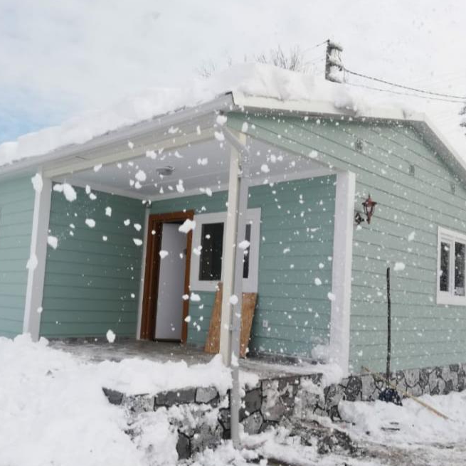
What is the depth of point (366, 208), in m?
6.812
